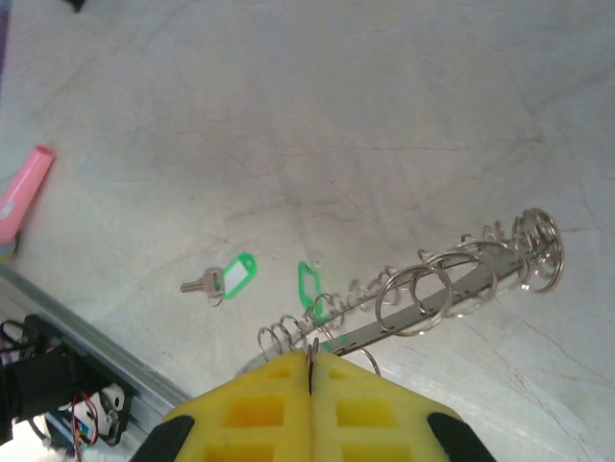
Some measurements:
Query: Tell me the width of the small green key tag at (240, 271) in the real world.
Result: ~0.022 meters.
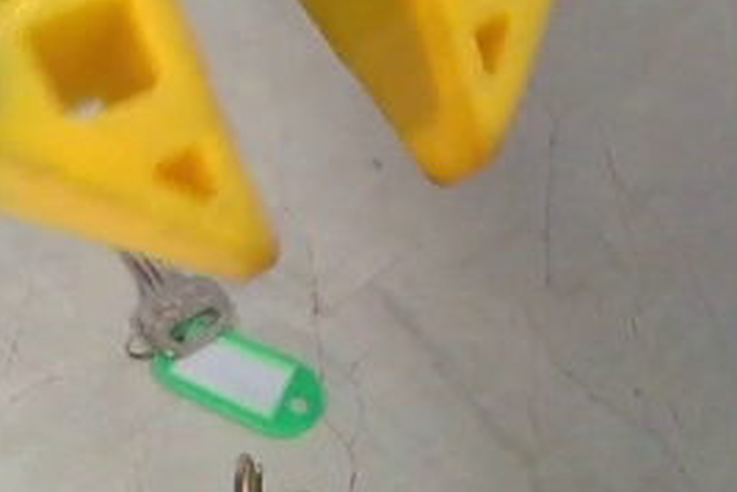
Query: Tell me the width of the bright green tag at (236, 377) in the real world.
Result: ~0.021 meters.
